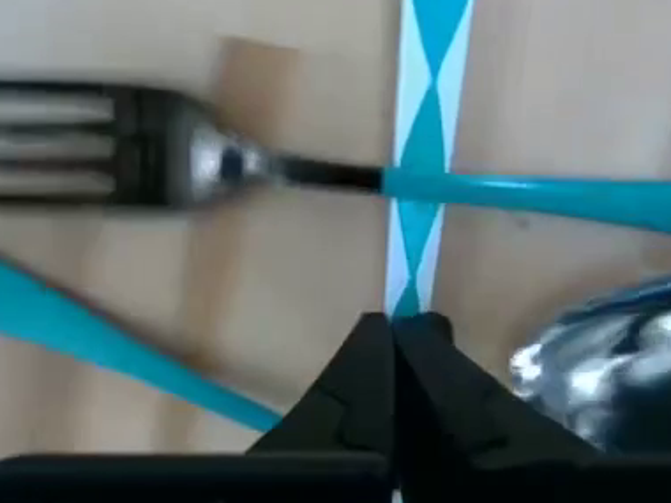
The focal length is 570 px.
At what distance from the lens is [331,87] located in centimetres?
9.5

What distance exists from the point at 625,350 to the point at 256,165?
0.073 meters

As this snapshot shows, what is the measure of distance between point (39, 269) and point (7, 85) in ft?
0.108

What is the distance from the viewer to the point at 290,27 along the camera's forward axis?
9.3 cm

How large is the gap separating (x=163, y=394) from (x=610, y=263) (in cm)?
8.4

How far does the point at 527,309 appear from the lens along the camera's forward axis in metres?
0.101

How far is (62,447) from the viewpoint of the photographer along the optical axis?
11.2cm

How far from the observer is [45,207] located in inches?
4.03

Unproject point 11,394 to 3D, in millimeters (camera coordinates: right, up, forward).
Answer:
(-63, -28, 110)

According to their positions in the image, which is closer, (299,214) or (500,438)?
(500,438)

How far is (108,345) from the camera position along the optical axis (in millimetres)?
106

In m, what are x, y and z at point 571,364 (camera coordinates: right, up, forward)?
(0.042, -0.020, 0.102)

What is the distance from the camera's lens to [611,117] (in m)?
0.092

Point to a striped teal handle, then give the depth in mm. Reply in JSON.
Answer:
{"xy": [431, 97], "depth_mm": 94}

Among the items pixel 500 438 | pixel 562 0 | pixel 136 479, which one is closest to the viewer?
pixel 136 479

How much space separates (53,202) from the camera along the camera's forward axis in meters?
0.102

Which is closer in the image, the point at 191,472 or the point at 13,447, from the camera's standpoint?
the point at 191,472

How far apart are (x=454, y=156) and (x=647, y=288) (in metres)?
0.041
